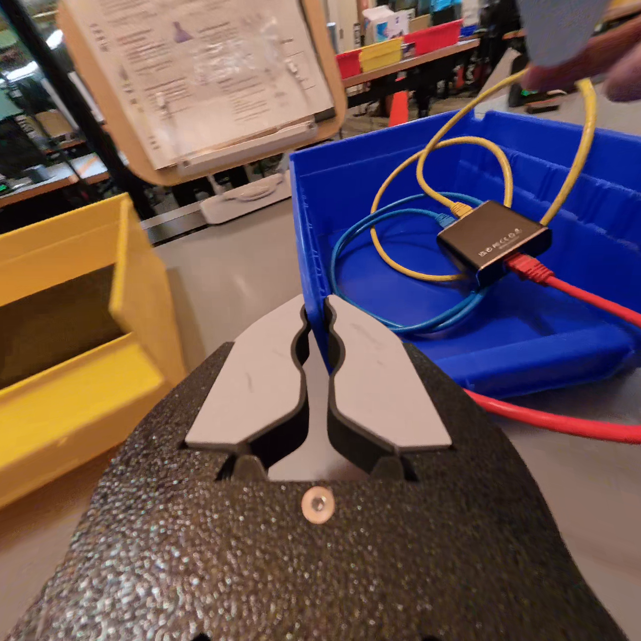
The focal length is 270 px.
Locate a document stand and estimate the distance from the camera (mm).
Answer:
(208, 86), 378 mm

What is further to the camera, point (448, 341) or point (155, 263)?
point (155, 263)

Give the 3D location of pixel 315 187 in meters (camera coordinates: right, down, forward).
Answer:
(-0.005, -0.160, 0.323)

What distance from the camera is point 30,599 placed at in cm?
14.4

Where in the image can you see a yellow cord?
(433, 145)

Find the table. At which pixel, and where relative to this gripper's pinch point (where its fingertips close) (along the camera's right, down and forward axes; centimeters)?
(236,263), offset (-11.4, -6.6, 22.2)

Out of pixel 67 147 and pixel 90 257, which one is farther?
pixel 67 147

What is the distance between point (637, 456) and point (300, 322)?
0.19 meters

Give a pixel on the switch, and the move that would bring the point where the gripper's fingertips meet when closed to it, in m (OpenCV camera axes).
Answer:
[494, 239], offset (0.123, -0.046, 0.047)

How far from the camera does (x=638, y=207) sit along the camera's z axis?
0.17 meters

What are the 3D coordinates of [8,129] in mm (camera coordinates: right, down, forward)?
(-2182, -1337, 1878)

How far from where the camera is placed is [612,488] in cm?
13.1

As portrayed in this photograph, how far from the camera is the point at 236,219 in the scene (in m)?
0.48

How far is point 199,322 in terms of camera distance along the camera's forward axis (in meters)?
0.29

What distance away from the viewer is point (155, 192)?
3.09 metres

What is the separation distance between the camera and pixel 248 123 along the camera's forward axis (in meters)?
0.39

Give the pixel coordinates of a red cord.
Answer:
[572, 290]

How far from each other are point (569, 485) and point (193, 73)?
0.57 m

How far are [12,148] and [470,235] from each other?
3.10 meters

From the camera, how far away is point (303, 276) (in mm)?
132

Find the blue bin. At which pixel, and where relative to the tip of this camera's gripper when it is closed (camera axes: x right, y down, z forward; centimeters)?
[347,180], offset (3.2, -15.7, 17.9)

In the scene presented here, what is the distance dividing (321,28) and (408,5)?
6822 mm
